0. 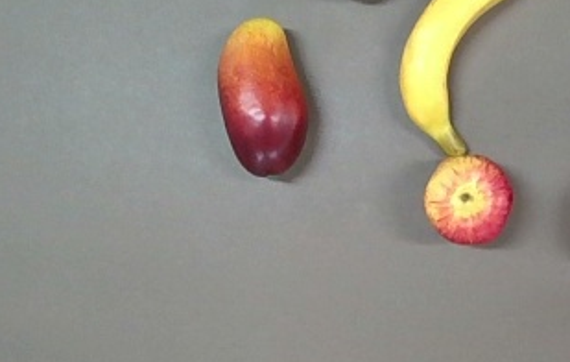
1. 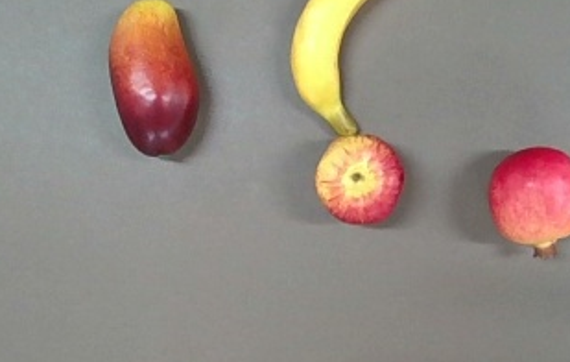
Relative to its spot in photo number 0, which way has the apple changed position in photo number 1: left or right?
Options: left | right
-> left
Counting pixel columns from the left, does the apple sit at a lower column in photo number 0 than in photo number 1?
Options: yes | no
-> no
